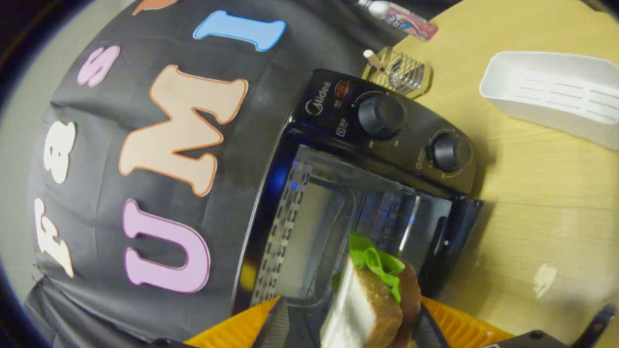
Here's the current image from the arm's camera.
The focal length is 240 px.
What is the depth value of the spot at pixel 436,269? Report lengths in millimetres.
About 175 mm
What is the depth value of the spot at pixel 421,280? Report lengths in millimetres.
About 183 mm
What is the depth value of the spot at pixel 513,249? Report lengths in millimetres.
About 135 mm
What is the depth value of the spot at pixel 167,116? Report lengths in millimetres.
About 603 mm
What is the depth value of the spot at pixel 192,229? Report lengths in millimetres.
About 602 mm
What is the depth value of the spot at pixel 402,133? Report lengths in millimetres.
About 157 mm
